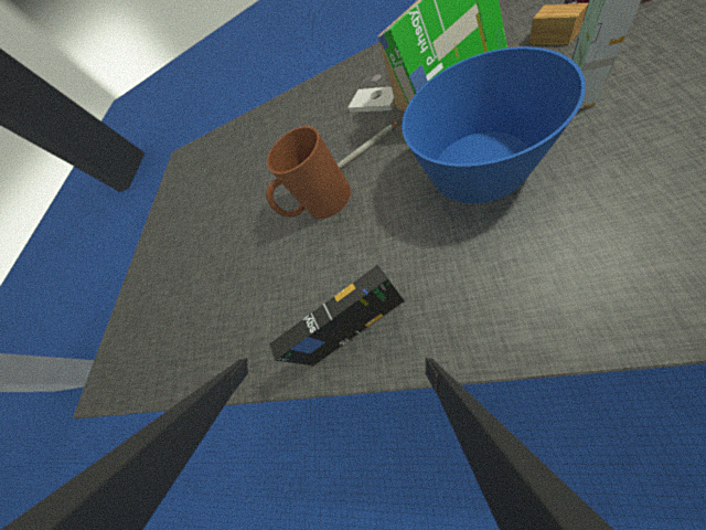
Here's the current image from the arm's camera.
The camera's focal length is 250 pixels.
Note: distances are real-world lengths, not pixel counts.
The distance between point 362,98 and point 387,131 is 12.1 cm.
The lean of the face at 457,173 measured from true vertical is 13 deg.
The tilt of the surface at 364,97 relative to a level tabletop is 1 deg.
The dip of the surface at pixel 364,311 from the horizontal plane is 90 deg.
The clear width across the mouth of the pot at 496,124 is 16.4 cm.
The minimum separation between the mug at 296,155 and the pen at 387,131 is 0.8 cm.
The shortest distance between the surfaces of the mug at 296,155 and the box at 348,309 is 16.7 cm.
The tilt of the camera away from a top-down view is 34 deg.
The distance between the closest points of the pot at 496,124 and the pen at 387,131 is 10.2 cm.
